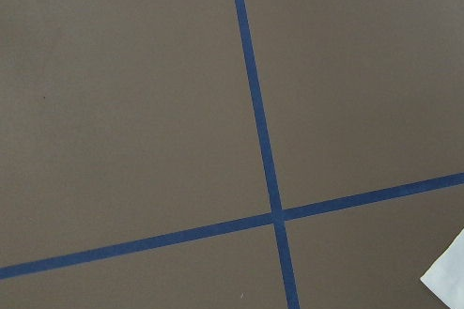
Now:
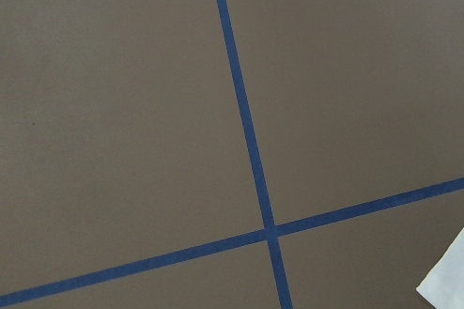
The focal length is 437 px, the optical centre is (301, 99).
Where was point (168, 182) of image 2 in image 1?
[177, 162]
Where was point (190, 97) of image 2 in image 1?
[201, 78]
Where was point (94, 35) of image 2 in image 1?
[107, 11]
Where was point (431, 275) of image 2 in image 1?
[436, 266]
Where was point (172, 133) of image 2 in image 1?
[182, 113]
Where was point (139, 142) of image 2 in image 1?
[149, 120]
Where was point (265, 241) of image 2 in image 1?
[272, 225]
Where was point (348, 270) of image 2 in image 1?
[353, 257]
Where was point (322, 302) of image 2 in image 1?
[326, 287]
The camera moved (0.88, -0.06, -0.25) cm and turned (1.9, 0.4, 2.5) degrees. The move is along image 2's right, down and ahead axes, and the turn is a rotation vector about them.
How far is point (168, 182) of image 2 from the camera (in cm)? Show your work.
Same point in image 1: (177, 162)
Lens distortion: small
Corrected for the turn = (177, 162) rotated by (-1.9, -0.4, -2.5) degrees = (176, 182)
Disparity in x = 176 − 168 = 8 px, too small to triangulate
Estimated depth ≈ 41.6 cm
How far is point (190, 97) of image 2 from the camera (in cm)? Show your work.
Same point in image 1: (201, 78)
Lens distortion: small
Corrected for the turn = (201, 78) rotated by (-1.9, -0.4, -2.5) degrees = (197, 97)
Disparity in x = 197 − 190 = 7 px, too small to triangulate
Estimated depth ≈ 44.1 cm
